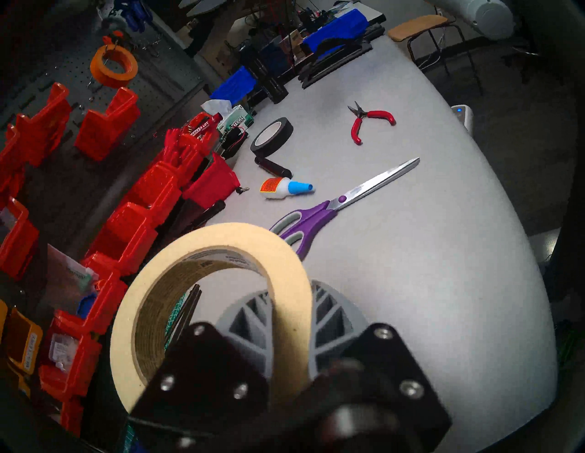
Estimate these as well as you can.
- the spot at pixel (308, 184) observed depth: 301 millimetres.
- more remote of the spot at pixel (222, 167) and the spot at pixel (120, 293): The spot at pixel (222, 167).
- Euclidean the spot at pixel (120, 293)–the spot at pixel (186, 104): 703 millimetres.
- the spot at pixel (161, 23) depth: 657 millimetres.
